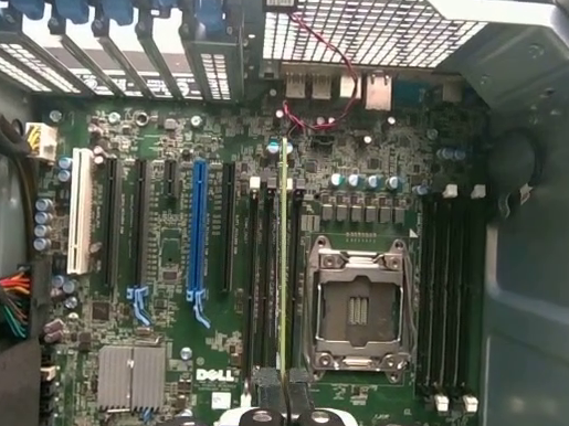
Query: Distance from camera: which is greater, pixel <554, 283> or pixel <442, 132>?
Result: pixel <442, 132>
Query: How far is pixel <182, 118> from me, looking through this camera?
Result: 12.2 in
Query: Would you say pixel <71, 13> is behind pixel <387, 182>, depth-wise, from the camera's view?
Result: no
